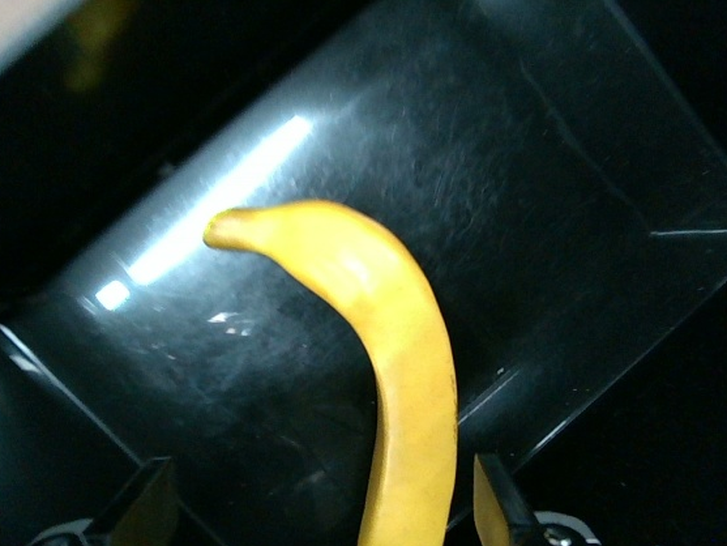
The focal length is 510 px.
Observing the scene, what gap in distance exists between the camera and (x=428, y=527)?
0.20m

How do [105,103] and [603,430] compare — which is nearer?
[105,103]

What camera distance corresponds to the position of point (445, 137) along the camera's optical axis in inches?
8.99

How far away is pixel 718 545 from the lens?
0.16 meters

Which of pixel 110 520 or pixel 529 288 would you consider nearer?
pixel 110 520

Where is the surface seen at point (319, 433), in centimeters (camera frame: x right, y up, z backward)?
(-2.1, -7.4, -23.3)

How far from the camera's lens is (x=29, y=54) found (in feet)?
0.39

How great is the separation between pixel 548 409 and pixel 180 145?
20.8 cm

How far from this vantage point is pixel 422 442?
199 mm

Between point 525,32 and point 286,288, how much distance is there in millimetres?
158

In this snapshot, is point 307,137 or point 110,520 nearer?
point 110,520

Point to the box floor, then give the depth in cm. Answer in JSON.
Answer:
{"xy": [565, 166], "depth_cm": 23.5}

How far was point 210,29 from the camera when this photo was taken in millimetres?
165

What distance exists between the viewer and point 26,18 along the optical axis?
116 mm

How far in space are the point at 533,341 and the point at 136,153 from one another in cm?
19.3

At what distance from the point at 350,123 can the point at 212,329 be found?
0.11 metres

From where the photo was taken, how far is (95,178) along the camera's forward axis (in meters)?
0.19

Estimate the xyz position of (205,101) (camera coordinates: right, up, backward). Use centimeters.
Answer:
(-6.5, 7.1, -20.8)

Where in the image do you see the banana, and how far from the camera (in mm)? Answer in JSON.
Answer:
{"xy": [389, 388], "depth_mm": 197}
